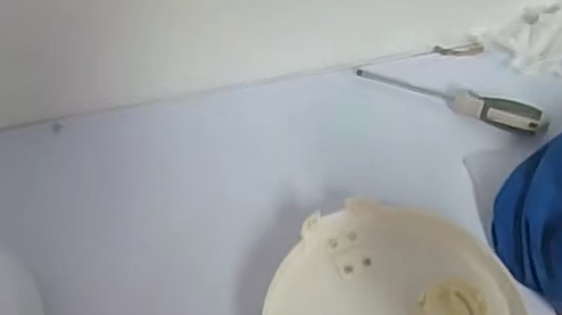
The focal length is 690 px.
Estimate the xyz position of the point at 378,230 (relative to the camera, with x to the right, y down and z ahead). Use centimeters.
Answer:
(8.3, 6.2, 58.3)

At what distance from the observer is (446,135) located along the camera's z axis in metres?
0.656

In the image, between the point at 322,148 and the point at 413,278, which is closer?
the point at 413,278

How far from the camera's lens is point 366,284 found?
1.826 ft

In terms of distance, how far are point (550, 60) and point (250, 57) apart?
11.89 inches

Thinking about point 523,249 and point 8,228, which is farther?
point 8,228

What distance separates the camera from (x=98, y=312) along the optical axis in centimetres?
66.7

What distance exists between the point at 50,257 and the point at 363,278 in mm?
298

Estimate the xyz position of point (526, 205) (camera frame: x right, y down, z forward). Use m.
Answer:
(0.207, 0.041, 0.574)

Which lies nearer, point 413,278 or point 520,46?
point 413,278

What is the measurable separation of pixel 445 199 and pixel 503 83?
134 millimetres

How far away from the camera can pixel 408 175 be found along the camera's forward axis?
647 mm

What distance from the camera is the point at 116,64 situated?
2.365ft

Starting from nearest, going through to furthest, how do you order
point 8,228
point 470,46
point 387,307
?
1. point 387,307
2. point 8,228
3. point 470,46

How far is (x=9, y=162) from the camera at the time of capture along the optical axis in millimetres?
668

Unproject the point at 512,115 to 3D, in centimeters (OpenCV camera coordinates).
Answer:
(21.6, -3.8, 64.3)

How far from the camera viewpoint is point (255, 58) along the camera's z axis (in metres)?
0.747

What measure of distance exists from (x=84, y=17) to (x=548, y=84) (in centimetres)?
45.3

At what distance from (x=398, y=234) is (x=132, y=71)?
0.327m

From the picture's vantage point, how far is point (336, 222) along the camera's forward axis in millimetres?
577

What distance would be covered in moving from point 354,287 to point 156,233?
22.9 centimetres

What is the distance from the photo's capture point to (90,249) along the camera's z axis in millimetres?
666

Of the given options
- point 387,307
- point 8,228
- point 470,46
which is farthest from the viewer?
point 470,46
